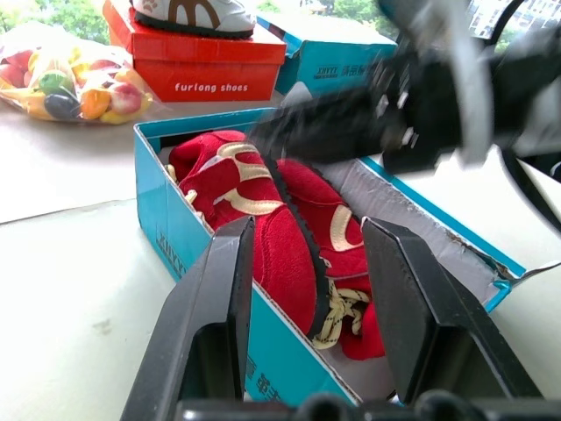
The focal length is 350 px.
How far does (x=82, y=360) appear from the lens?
0.637 ft

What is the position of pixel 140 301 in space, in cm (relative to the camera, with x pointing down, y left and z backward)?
(6.1, 9.4, -23.2)

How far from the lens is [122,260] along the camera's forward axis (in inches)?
10.02

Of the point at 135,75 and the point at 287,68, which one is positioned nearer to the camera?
the point at 135,75

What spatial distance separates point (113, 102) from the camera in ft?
1.189

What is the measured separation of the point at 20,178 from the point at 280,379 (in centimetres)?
28.4

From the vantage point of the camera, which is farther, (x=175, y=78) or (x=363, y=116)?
(x=175, y=78)

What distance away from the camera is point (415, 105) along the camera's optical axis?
160mm

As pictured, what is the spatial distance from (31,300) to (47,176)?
13.4cm

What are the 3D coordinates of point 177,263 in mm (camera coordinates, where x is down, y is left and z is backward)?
(35, 68, -231)

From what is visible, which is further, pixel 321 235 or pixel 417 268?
pixel 321 235

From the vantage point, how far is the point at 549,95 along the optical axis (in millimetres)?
141

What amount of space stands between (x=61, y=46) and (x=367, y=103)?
364mm

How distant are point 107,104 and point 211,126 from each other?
18.5cm

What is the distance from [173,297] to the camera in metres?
0.067

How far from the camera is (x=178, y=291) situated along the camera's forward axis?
68mm

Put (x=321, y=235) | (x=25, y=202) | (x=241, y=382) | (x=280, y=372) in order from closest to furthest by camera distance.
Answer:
(x=241, y=382)
(x=280, y=372)
(x=321, y=235)
(x=25, y=202)

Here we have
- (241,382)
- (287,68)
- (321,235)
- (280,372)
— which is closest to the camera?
(241,382)

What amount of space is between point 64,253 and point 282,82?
17.03 inches

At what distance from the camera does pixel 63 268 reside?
238mm

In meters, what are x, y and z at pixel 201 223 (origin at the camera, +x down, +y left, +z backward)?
(0.006, 0.040, -0.179)

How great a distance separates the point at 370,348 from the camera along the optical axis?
0.207 metres

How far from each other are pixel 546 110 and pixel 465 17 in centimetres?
5.2
